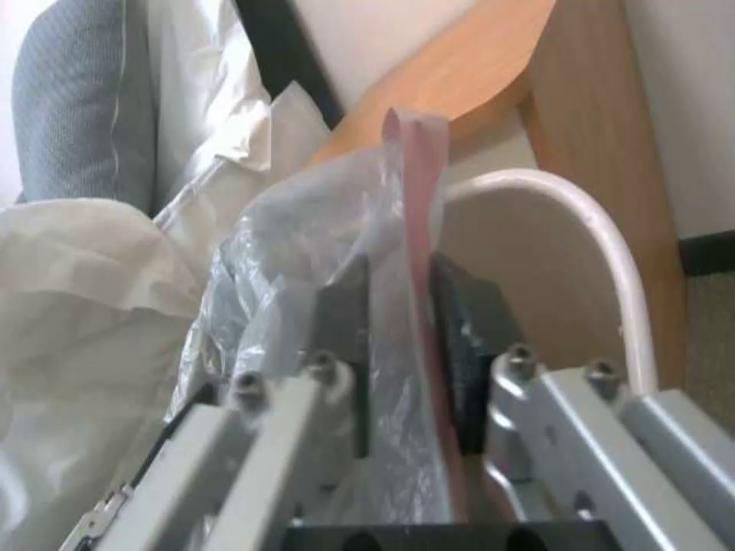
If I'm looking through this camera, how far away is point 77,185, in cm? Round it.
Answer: Roughly 48 cm from the viewpoint.
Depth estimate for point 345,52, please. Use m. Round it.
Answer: The camera is 0.70 m from point 345,52.
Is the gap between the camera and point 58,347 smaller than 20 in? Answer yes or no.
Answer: yes
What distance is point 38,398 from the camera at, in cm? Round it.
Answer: 36 cm.
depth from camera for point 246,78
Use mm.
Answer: It's 613 mm away.
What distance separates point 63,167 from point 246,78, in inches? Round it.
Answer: Just about 11 in.
